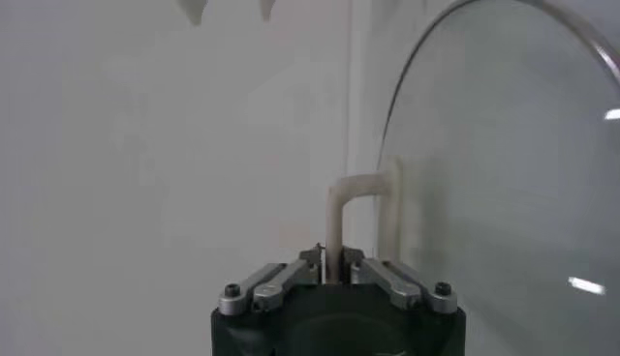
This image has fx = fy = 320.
Input: Which sits in front relative to the camera, the surface at column 477, row 36 or the surface at column 203, row 287?
(1) the surface at column 477, row 36 (2) the surface at column 203, row 287
Output: 1
Input: What's the depth to the surface at column 519, row 147?
(1) 16 centimeters (2) 8 centimeters (3) 32 centimeters (4) 65 centimeters
Output: 1
Input: Compute the depth of the surface at column 12, row 245 in camera coordinates.
(1) 112 centimeters (2) 52 centimeters (3) 25 centimeters (4) 240 centimeters
Output: 2
Input: Work out how far the surface at column 329, row 29 is from the camera's viewpoint.
(1) 36 centimeters (2) 58 centimeters
Output: 2
Input: Which has the larger distance to the camera, the surface at column 93, row 188 or the surface at column 469, row 151?
(1) the surface at column 469, row 151 (2) the surface at column 93, row 188
Output: 2
Input: Say how far the surface at column 469, row 151 is from the surface at column 93, row 188.
(1) 40 centimeters (2) 86 centimeters (3) 58 centimeters
Output: 3
Input: What is the true 3D distance from the surface at column 12, row 245 to the surface at column 329, row 29?
(1) 66 centimeters (2) 129 centimeters
Output: 1
